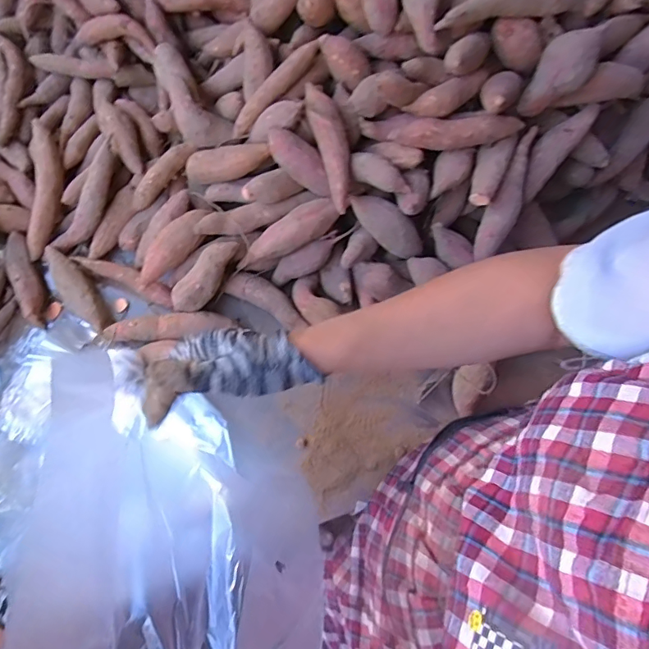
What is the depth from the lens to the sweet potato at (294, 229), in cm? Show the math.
Opposite edges: (238, 266), (337, 211)
True span across the line of sight: about 12.9 cm
Span in pixels = sqrt((337 - 238)^2 + (266 - 211)^2) = 113 px
Focal length: about 470 px
Depth = focal length * true span / span in pixels = 470 * 12.9 / 113 = 53.7 cm
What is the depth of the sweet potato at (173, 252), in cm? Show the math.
Opposite edges: (205, 209), (138, 284)
True span across the line of sight: about 11.8 cm
Span in pixels = sqrt((205 - 138)^2 + (284 - 209)^2) = 101 px
Depth = focal length * true span / span in pixels = 470 * 11.8 / 101 = 54.9 cm
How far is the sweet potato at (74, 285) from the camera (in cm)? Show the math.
Opposite edges: (45, 247), (103, 330)
True span across the line of sight: about 12.4 cm
Span in pixels = sqrt((103 - 45)^2 + (330 - 247)^2) = 101 px
Depth = focal length * true span / span in pixels = 470 * 12.4 / 101 = 57.7 cm
